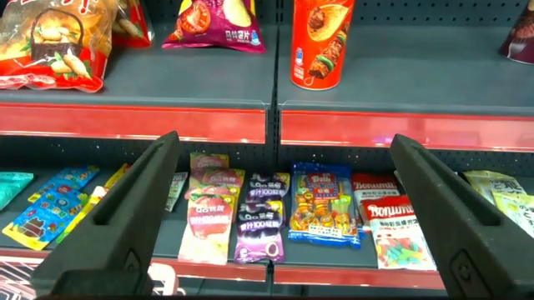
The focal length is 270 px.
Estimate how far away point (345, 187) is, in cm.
69.7
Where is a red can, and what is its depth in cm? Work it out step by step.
Location: (321, 42)
Opposite edges: (292, 42), (345, 45)
Apparent span = √((345 - 292)² + (45 - 42)²) = 53 px
Actual span ≈ 6.2 cm
Distance = focal length × actual span / apparent span = 270 × 6.2 / 53 = 31.6 cm
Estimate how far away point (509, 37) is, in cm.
40.8
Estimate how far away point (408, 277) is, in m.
0.585
